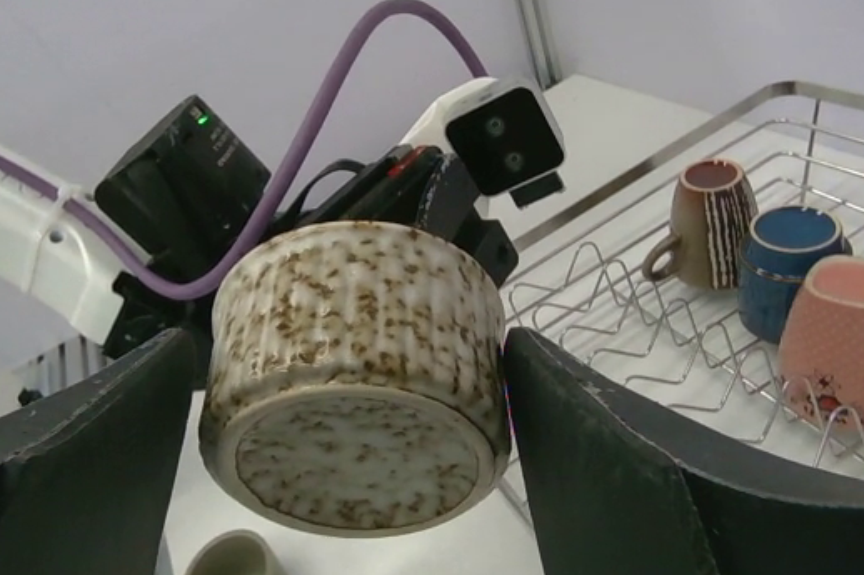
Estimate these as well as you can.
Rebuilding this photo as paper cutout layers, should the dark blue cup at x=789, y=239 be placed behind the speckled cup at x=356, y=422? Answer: Yes
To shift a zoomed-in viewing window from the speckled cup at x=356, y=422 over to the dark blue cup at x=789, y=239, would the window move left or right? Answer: Right
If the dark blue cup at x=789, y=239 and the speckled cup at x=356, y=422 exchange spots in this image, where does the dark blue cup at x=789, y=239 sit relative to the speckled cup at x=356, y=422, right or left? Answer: Left
